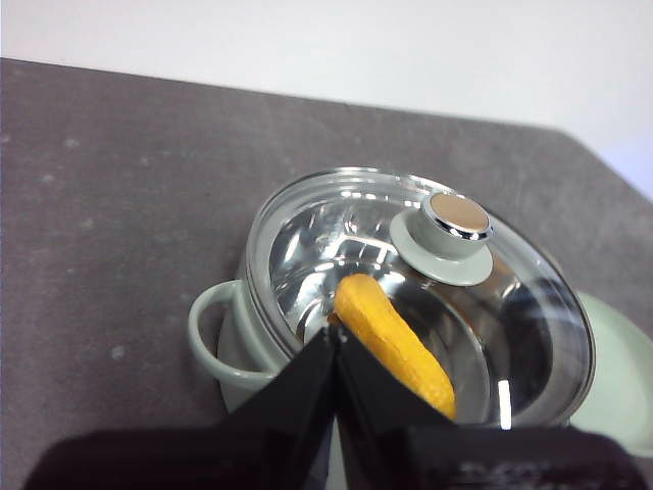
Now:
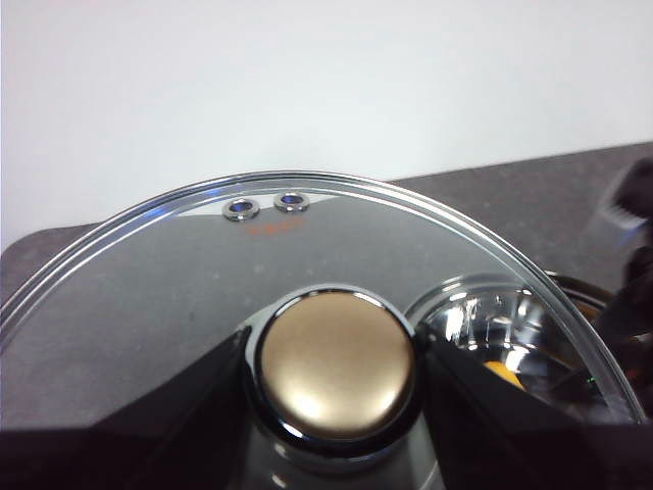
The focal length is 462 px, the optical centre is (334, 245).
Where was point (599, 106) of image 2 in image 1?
[472, 73]
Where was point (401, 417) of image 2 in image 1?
moved
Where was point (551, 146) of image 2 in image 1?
[423, 102]
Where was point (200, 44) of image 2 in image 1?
out of view
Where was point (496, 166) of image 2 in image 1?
[370, 107]
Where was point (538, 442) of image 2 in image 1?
on the gripper
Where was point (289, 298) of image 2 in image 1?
moved
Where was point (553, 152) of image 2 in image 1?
[423, 109]
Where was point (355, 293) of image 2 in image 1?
moved
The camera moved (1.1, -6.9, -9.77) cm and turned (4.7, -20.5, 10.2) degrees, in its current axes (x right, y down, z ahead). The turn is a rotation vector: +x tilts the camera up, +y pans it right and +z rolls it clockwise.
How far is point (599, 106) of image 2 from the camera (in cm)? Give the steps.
In image 1: (472, 73)
Lens distortion: small
Corrected for the turn = (472, 73) rotated by (-4.7, 20.5, -10.2) degrees = (636, 48)
Shift in y = 48 - 106 = -58 px
Pixels from centre = 48 - 245 = -197 px
Depth = (focal length × move down - pixels from centre × move ahead) / shift = (462 × (-6.9) - (-197) × (-9.77)) / (-58) = (-3187.8 - 1924.69) / (-58) = -5112.49 / (-58) = 88.1 cm
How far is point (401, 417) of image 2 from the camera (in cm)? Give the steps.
In image 1: it moved, so can't triangulate
Depth ≈ 9.8 cm
